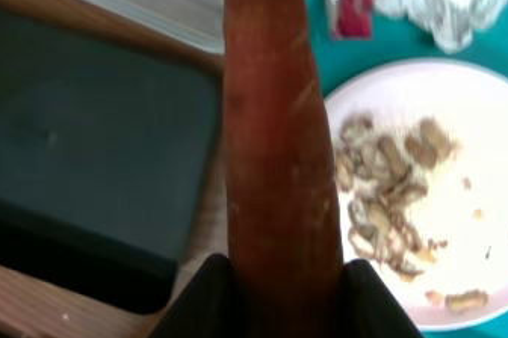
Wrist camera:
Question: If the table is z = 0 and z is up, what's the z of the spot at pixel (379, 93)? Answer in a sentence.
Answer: It's 16 millimeters up.

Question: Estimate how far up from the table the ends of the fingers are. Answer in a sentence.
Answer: The tips are 255 millimeters up.

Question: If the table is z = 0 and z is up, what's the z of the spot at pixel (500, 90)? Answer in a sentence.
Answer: Its height is 24 millimeters.

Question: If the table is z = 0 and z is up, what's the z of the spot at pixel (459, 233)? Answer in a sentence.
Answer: Its height is 15 millimeters.

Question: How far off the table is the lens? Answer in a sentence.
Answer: It's 342 millimeters up.

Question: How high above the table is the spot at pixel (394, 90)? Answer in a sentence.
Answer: It's 16 millimeters up.

